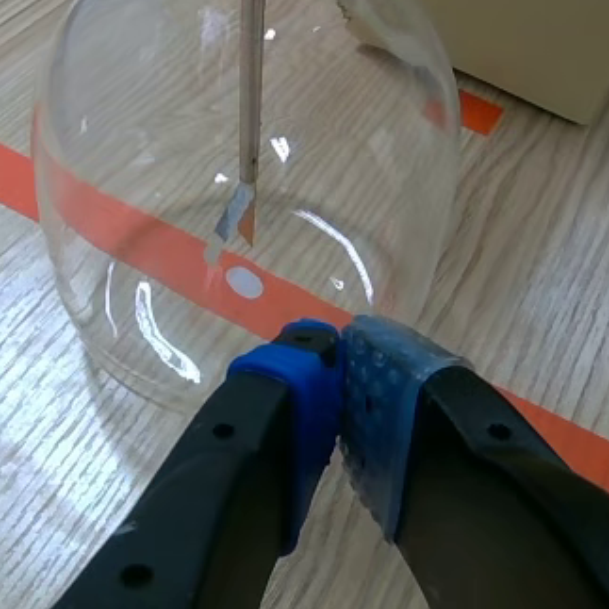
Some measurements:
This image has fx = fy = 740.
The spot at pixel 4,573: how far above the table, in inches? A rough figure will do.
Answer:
0 inches
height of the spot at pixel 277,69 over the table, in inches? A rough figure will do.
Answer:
3 inches
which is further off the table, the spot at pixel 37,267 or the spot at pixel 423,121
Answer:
The spot at pixel 423,121
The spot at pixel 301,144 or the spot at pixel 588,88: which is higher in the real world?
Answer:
The spot at pixel 301,144
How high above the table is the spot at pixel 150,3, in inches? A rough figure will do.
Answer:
4 inches
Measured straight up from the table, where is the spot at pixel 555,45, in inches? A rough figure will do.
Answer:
1 inch
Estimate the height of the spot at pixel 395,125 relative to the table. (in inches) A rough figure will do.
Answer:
3 inches
